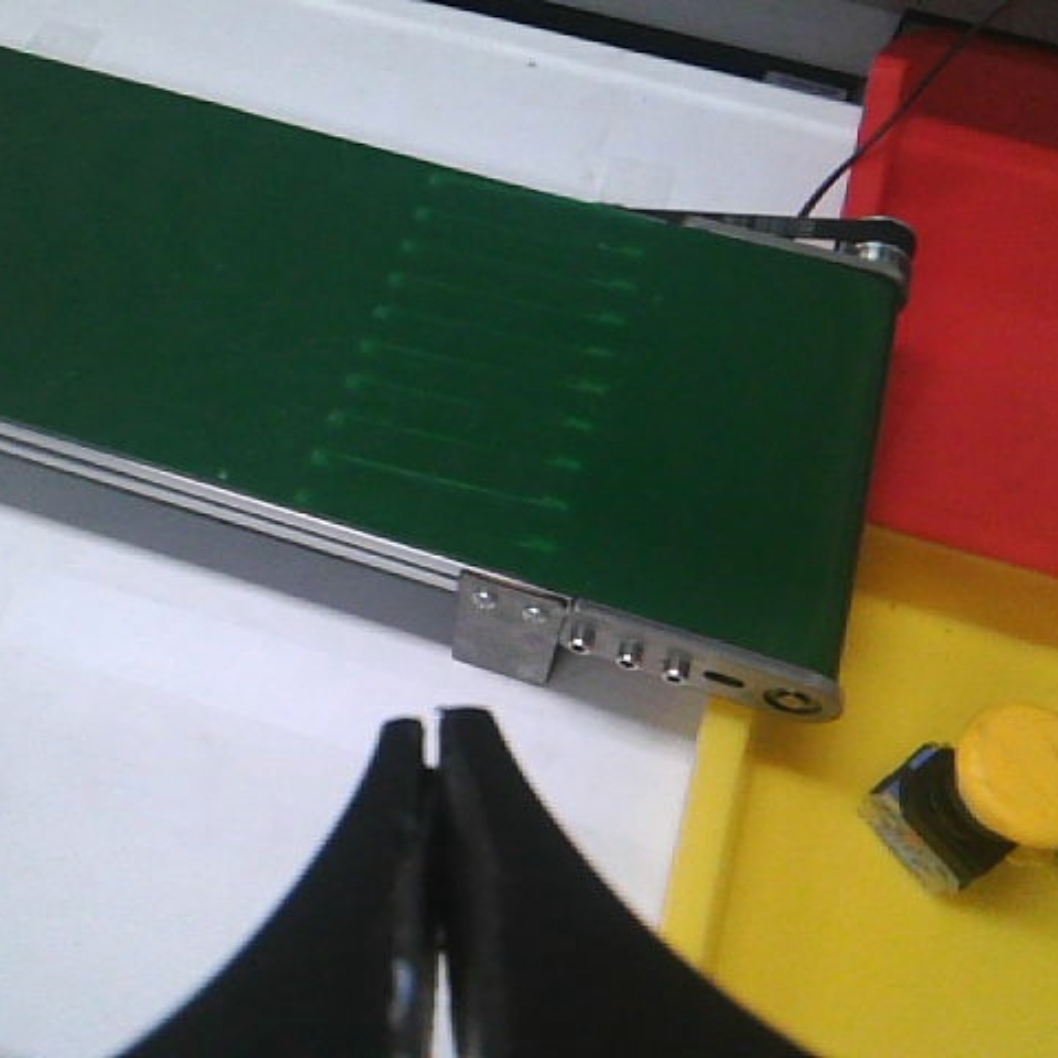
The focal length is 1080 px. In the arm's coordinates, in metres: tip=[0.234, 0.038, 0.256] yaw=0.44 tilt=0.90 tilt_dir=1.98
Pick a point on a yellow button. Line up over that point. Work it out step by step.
Yellow button: at (1030, 776)
Spot straight below the gripper: (426, 1034)
Offset right in the image ≈ 0.158 m
Offset up in the image ≈ 0.053 m
Image right, in the arm's axes = (cos(yaw), sin(yaw)) = (cos(0.44), sin(0.44)) = (0.905, 0.426)
Image up, in the arm's axes = (-sin(yaw), cos(yaw)) = (-0.426, 0.905)
Move = offset right × image right + offset up × image up = 0.158 × (0.905, 0.426) + 0.053 × (-0.426, 0.905) = (0.120, 0.115) m
Goal = tip + move = (0.234, 0.038) + (0.120, 0.115) = (0.354, 0.153) m
Distance to move = √(0.120² + 0.115²) = 0.166 m
Already lined up (within 0.02 m)? 0.166 ≥ 0.02, so no
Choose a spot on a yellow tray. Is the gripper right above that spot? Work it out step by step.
Yellow tray: at (790, 948)
Spot straight below the gripper: (426, 1034)
Offset right in the image ≈ 0.112 m
Offset up in the image ≈ 0.022 m
Image right, in the arm's axes = (cos(yaw), sin(yaw)) = (cos(0.44), sin(0.44)) = (0.905, 0.426)
Image up, in the arm's axes = (-sin(yaw), cos(yaw)) = (-0.426, 0.905)
Move = offset right × image right + offset up × image up = 0.112 × (0.905, 0.426) + 0.022 × (-0.426, 0.905) = (0.092, 0.068) m
Goal = tip + move = (0.234, 0.038) + (0.092, 0.068) = (0.326, 0.106) m
Distance to move = √(0.092² + 0.068²) = 0.114 m
Lined up (within 0.02 m)? 0.114 ≥ 0.02, so no
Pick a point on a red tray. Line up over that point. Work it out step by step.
Red tray: at (1030, 331)
Spot straight below the gripper: (426, 1034)
Offset right in the image ≈ 0.250 m
Offset up in the image ≈ 0.257 m
Image right, in the arm's axes = (cos(yaw), sin(yaw)) = (cos(0.44), sin(0.44)) = (0.905, 0.426)
Image up, in the arm's axes = (-sin(yaw), cos(yaw)) = (-0.426, 0.905)
Move = offset right × image right + offset up × image up = 0.250 × (0.905, 0.426) + 0.257 × (-0.426, 0.905) = (0.117, 0.339) m
Goal = tip + move = (0.234, 0.038) + (0.117, 0.339) = (0.351, 0.377) m
Distance to move = √(0.117² + 0.339²) = 0.359 m
Already lined up (within 0.02 m)? 0.359 ≥ 0.02, so no
